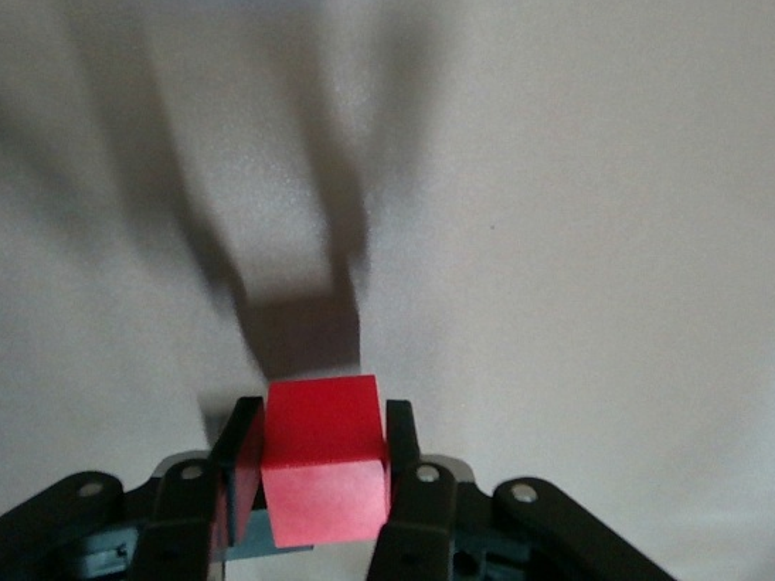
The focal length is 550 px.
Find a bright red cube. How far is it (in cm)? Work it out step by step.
Position in the image: (320, 458)
Edges: (316, 379), (331, 541)
Size in pixels = sqrt((331 - 316)^2 + (541 - 379)^2) = 163 px
True size ≈ 4.6 cm
Depth = focal length * true size / size in pixels = 550 * 4.6 / 163 = 15.5 cm
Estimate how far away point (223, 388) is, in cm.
20.1
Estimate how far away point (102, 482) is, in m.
0.111
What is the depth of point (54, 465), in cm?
21.3
